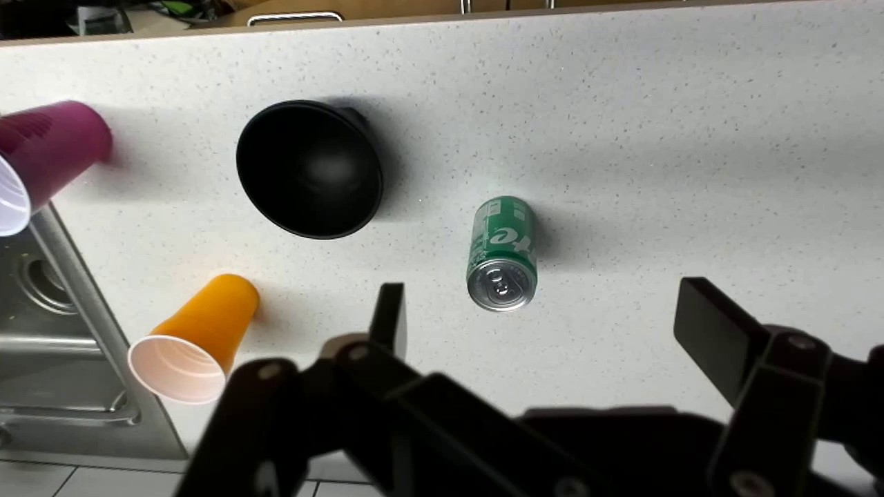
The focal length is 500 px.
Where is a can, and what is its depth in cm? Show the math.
Position in the image: (501, 264)
Endpoints: (469, 254), (534, 254)
Size in the image = 534 − 469 = 65 px
Physical size ≈ 5.2 cm
Distance = focal length × physical size ÷ size in the image = 500 × 5.2 ÷ 65 = 40.0 cm
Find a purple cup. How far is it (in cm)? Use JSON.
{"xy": [53, 135], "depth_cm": 41.8}
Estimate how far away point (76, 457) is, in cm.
80.3
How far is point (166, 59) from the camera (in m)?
0.434
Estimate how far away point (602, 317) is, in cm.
53.4
